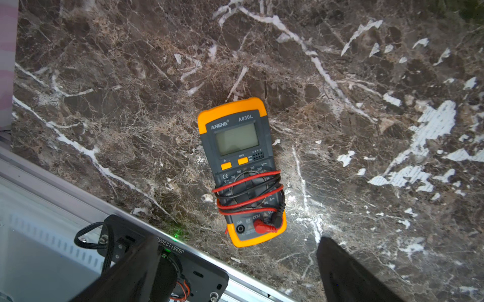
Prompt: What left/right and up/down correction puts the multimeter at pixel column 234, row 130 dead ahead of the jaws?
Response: Left: 0.2 cm, up: 2.9 cm.

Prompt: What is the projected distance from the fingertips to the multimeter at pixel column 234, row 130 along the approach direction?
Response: 9.5 cm.

